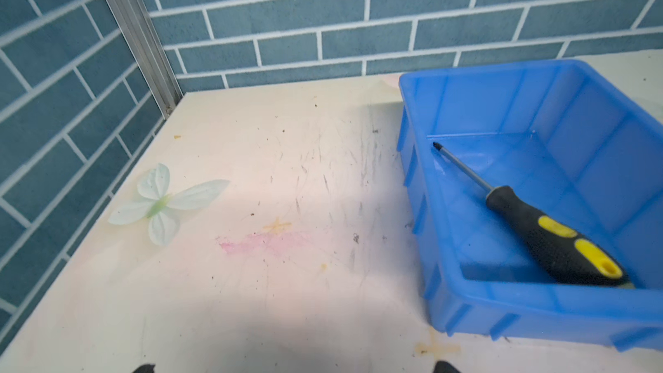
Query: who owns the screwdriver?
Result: The photo doesn't show who owns it, so I can't tell.
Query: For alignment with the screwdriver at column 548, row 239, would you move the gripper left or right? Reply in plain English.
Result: The screwdriver at column 548, row 239 lies to the gripper's right.
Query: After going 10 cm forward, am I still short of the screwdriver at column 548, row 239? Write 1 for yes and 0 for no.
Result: 0
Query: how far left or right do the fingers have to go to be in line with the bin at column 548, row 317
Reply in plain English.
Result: The left/right gap between the gripper fingers and the bin at column 548, row 317 measures 10.5 cm right.
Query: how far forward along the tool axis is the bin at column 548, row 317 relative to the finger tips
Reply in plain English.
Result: Measured along the approach axis, the fingertips are short of the bin at column 548, row 317 by 2.0 cm.
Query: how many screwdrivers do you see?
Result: There is one screwdriver.
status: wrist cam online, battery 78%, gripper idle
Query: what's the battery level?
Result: 78%
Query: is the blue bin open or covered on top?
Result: open on top
